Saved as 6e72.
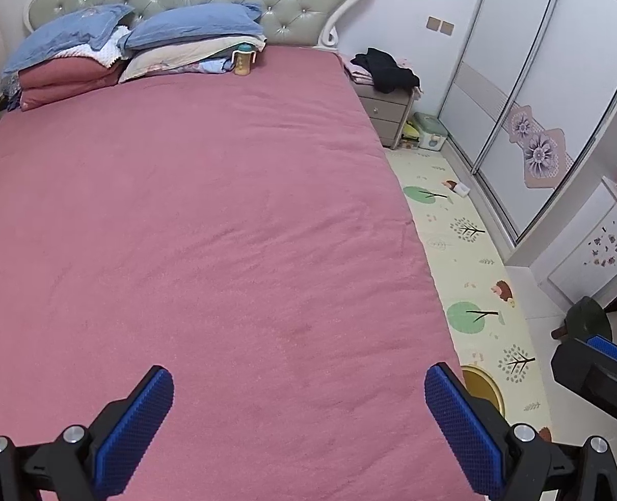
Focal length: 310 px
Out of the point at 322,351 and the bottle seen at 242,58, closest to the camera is the point at 322,351.
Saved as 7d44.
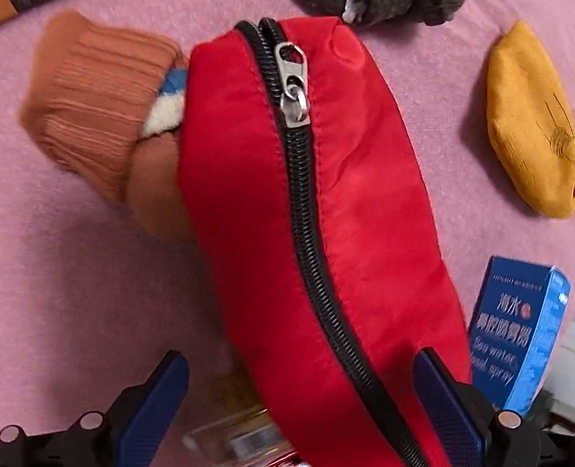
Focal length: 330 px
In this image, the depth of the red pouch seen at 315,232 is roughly ninety-one millimetres.
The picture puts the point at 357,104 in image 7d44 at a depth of ninety-three millimetres.
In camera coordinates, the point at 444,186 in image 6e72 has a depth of one thousand seven hundred seventy-four millimetres.
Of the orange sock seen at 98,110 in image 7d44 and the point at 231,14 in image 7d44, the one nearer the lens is the orange sock seen at 98,110 in image 7d44.
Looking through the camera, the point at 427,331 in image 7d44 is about one hundred fifteen millimetres away.
